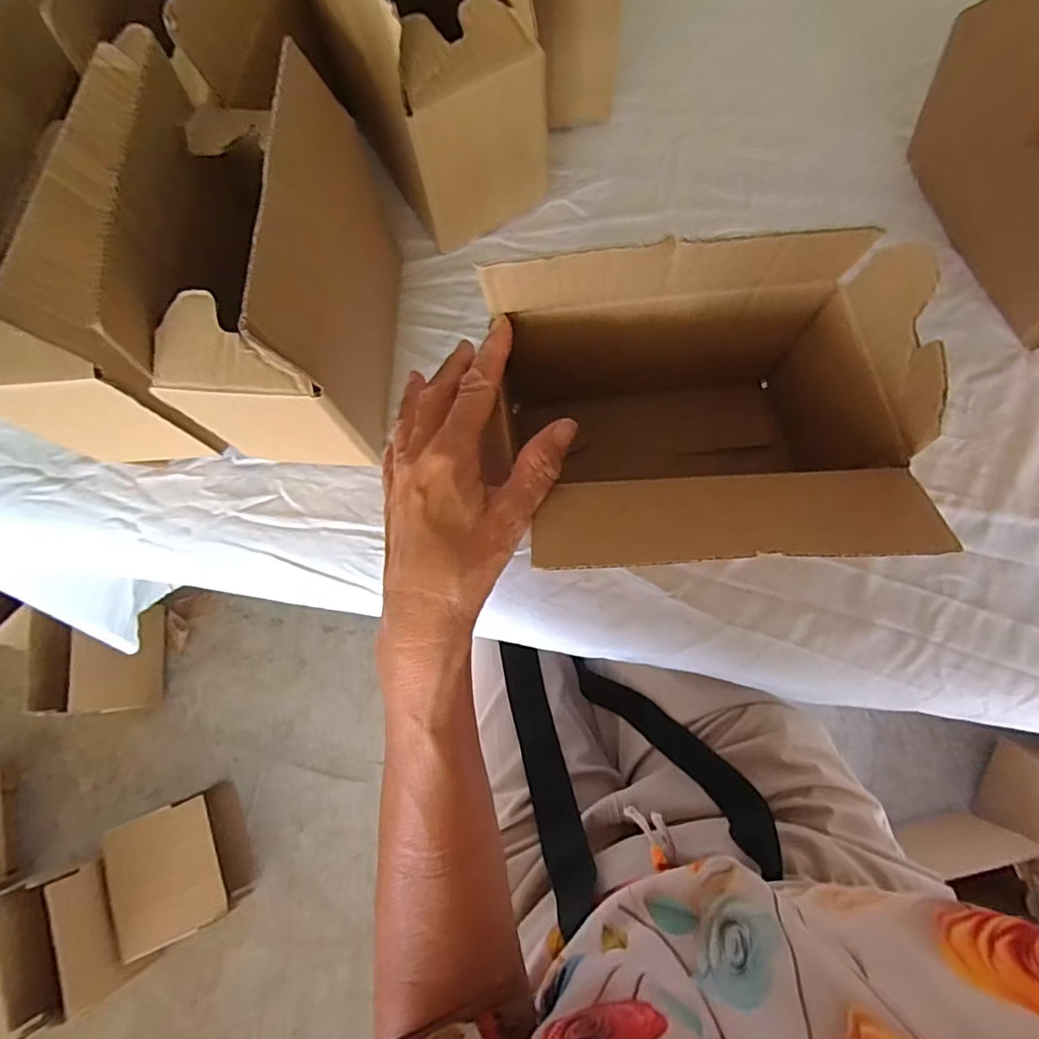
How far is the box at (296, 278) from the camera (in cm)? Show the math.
Edges: (294, 43), (253, 456)
Actual size ≈ 25.6 cm
Apparent size = √((294 - 253)² + (456 - 43)²) = 415 px
Focal length ≈ 570 px
Depth = focal length · actual size / apparent size = 570 · 25.6 / 415 = 35.2 cm
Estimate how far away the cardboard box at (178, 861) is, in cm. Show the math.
Edges: (107, 901), (250, 839)
Actual size ≈ 23.3 cm
Apparent size = √((250 - 107)² + (901 - 839)²) = 156 px
Depth = focal length · actual size / apparent size = 570 · 23.3 / 156 = 85.1 cm
